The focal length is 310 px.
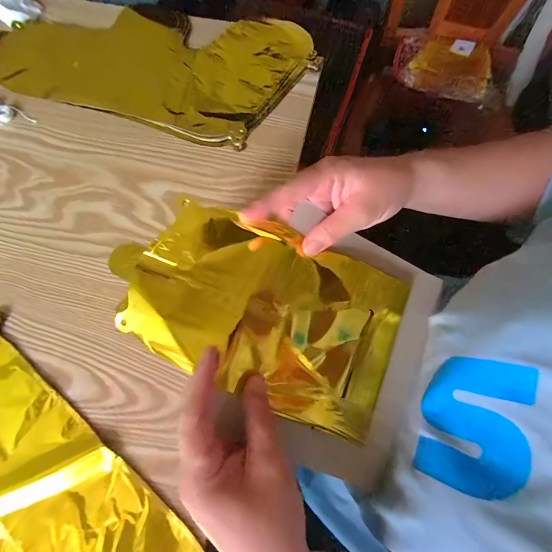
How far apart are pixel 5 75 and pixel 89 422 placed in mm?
462

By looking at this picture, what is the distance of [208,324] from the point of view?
23.0 centimetres

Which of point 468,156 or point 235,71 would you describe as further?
point 235,71

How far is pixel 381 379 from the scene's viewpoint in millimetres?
287

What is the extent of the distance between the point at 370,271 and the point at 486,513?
169 millimetres

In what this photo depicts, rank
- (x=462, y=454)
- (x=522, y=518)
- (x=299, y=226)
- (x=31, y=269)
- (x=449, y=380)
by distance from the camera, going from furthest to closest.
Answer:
(x=31, y=269) > (x=299, y=226) > (x=449, y=380) > (x=462, y=454) > (x=522, y=518)

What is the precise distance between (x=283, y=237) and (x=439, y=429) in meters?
0.168

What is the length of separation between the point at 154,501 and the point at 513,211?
41.5 cm

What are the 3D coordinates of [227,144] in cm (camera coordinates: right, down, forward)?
(-5.9, -16.2, 36.4)

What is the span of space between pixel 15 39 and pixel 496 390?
0.665 metres

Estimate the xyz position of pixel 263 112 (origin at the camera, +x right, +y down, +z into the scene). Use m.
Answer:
(-0.016, -0.204, 0.372)

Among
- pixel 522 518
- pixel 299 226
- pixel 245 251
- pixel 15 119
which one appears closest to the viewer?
pixel 522 518

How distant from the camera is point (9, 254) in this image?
12.97 inches

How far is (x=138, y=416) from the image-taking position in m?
0.290

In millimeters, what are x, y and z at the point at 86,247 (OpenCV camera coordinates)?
(-211, -33, 332)

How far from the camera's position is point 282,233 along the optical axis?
0.833 ft

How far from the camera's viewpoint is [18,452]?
0.273m

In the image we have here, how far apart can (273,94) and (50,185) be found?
0.295 m

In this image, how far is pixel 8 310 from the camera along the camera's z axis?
0.313 m

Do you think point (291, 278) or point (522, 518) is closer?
point (522, 518)

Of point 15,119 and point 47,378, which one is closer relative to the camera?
point 47,378

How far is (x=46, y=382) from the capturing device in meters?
0.296

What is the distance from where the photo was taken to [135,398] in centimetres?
29.5
